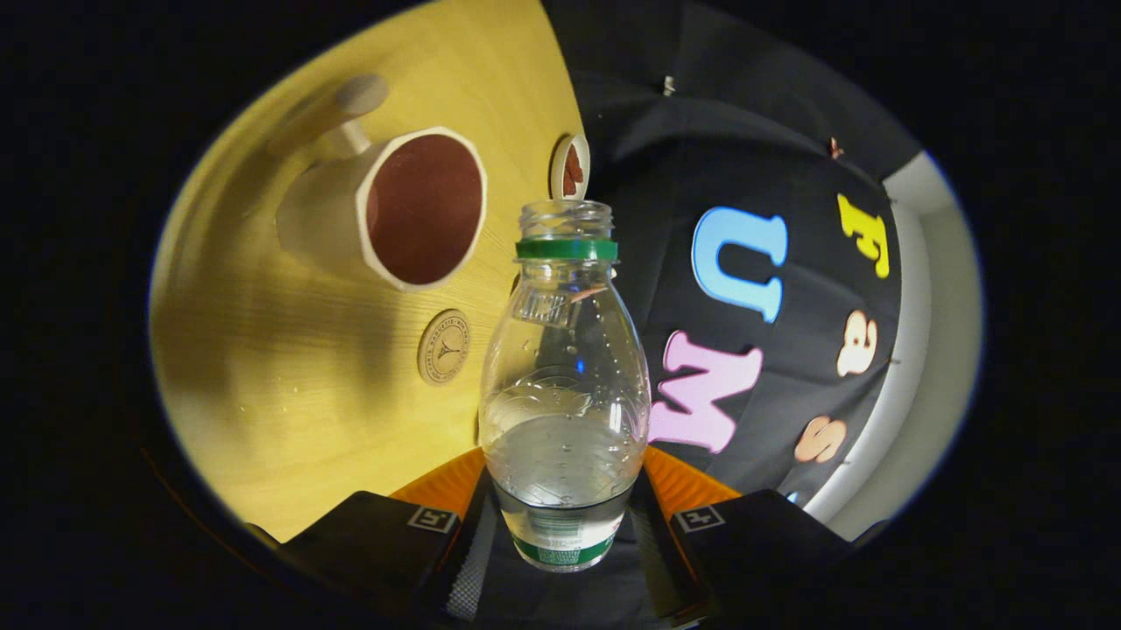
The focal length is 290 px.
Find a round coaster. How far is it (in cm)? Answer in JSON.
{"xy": [438, 366], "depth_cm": 31.8}
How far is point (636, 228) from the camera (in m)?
0.690
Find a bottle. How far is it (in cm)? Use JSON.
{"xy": [566, 374], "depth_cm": 8.5}
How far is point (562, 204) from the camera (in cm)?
8.3
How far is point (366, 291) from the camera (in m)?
0.200
